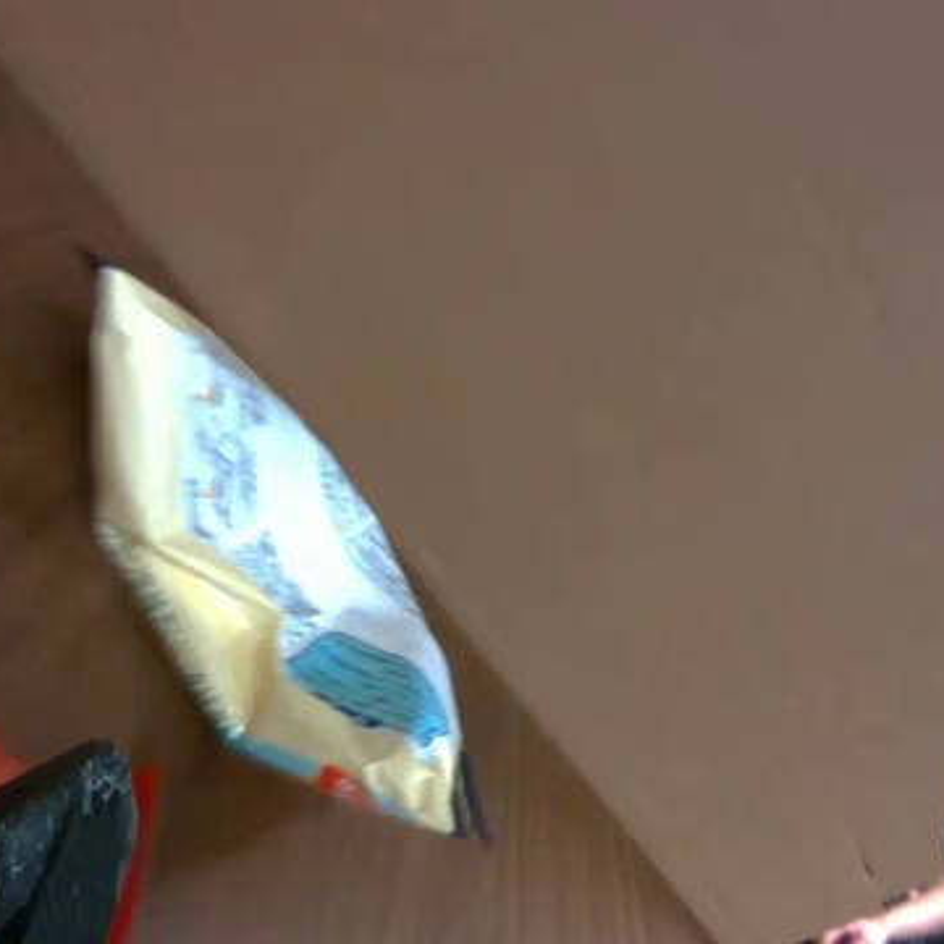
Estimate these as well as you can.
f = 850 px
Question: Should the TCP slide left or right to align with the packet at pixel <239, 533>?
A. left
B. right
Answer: A

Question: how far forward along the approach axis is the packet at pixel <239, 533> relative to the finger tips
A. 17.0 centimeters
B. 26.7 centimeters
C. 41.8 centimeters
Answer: A

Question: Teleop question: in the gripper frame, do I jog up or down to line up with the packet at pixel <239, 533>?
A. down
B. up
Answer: A

